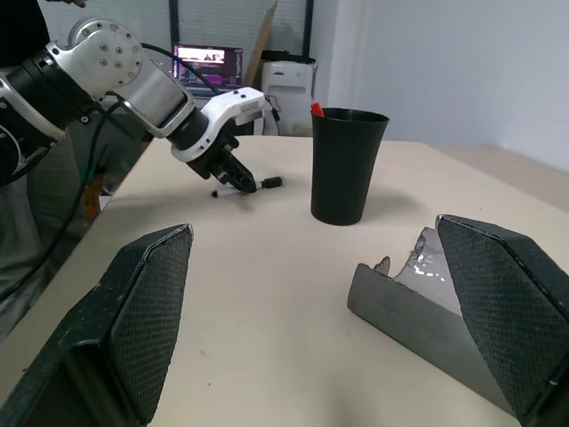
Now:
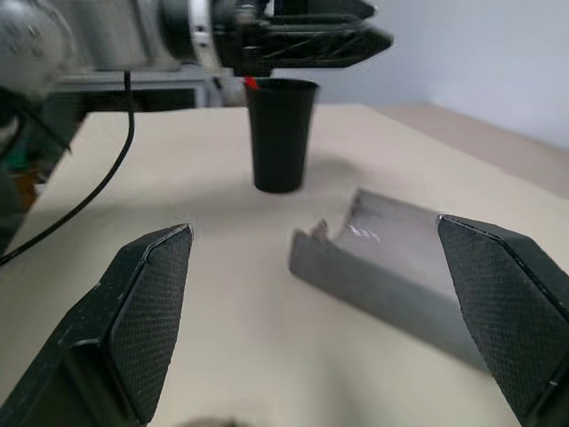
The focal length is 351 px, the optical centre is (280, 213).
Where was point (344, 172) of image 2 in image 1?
[407, 209]
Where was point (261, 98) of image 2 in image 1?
[326, 126]
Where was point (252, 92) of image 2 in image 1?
[318, 119]
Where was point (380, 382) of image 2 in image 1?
out of view
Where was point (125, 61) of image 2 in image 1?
moved
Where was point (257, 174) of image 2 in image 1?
[315, 203]
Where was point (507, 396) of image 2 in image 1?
on the gripper
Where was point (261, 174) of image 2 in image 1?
[320, 204]
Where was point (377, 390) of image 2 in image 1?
out of view
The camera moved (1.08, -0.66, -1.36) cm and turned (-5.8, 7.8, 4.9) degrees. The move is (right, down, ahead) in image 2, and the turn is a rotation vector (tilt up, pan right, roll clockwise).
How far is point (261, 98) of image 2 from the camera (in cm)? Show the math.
In image 1: (326, 126)
Lens distortion: small
With the camera's turn undone = (326, 126) rotated by (5.8, -7.8, -4.9) degrees = (269, 86)
Shift in y = 86 - 98 = -12 px
Pixels from centre = 86 - 213 = -127 px
Depth = (focal length * move down - pixels from centre * move ahead) / shift = (351 * (-0.66) - (-127) * (-1.36)) / (-12) = (-231.66 - 172.72) / (-12) = -404.38 / (-12) = 33.7 cm
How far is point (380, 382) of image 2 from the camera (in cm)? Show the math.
In image 1: out of view, so can't triangulate
Depth by eye: about 19.9 cm
